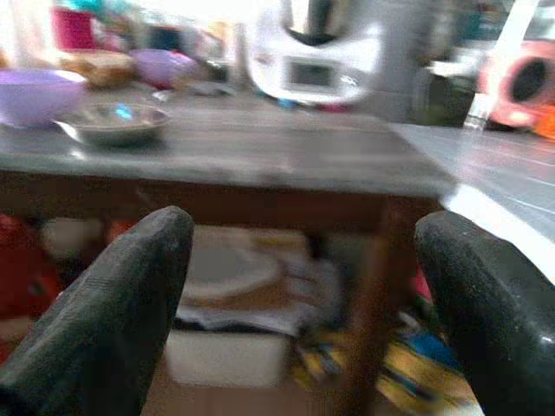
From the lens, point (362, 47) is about 76.6 centimetres away.
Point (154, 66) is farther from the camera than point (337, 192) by 39.4 centimetres.
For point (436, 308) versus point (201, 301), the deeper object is point (201, 301).
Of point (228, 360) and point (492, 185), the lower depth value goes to point (492, 185).
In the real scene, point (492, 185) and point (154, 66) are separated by 71.9 centimetres, point to point.
